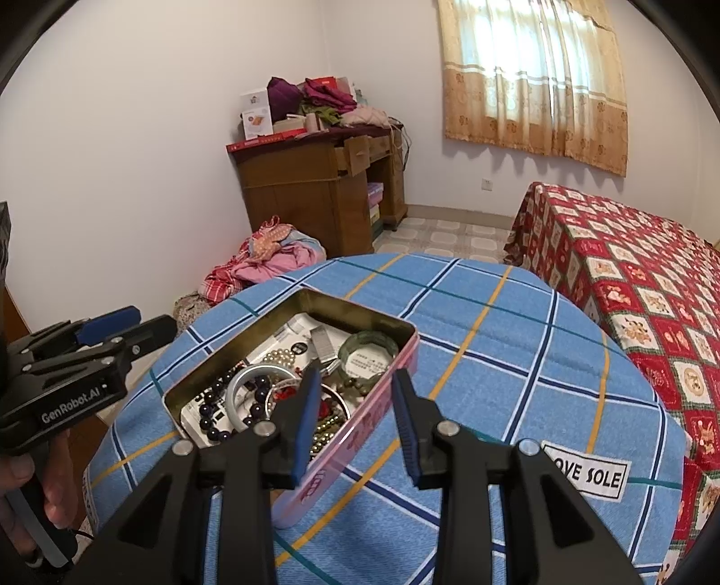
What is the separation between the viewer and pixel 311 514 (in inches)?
6.13

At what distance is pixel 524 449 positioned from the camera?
61 millimetres

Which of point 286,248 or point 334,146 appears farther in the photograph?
point 286,248

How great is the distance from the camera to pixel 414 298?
0.33m

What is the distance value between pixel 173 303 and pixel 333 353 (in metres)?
1.12

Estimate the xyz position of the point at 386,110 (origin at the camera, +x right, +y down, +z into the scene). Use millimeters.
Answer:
(269, -1526, 1725)

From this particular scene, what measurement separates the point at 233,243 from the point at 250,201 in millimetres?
239

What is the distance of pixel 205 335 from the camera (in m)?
0.31

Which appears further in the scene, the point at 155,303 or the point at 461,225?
the point at 461,225

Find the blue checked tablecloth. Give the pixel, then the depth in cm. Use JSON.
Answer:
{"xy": [495, 369], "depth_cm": 23.3}

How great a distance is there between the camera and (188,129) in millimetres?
881

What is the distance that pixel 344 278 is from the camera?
14.98 inches

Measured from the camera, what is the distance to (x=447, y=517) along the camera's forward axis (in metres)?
0.05

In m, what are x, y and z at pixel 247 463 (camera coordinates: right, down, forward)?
(-0.028, 0.042, 0.061)

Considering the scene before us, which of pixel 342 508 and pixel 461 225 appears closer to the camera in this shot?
pixel 342 508

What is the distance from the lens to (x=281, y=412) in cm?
8.8

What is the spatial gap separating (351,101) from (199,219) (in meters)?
1.08

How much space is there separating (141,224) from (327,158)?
82.3cm
